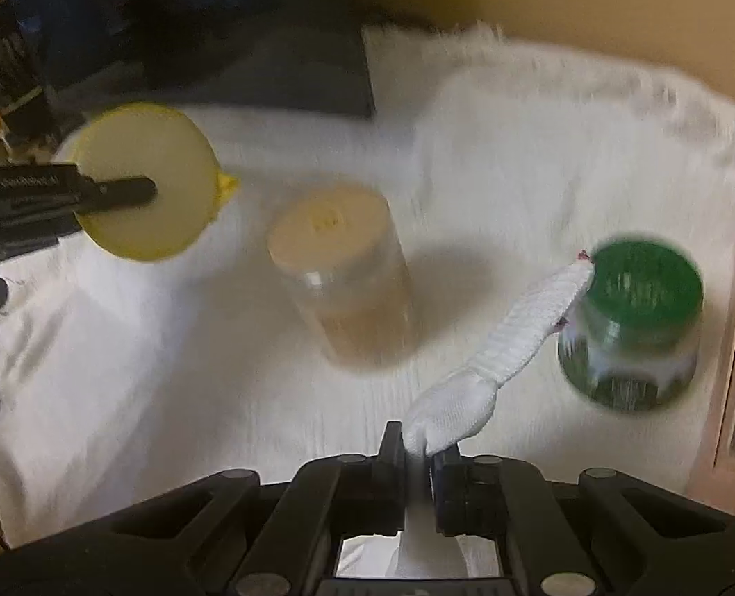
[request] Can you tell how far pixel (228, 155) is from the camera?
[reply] 52.6 centimetres.
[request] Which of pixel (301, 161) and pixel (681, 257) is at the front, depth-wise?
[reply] Pixel (681, 257).
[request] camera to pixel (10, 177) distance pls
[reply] 21.2 centimetres.
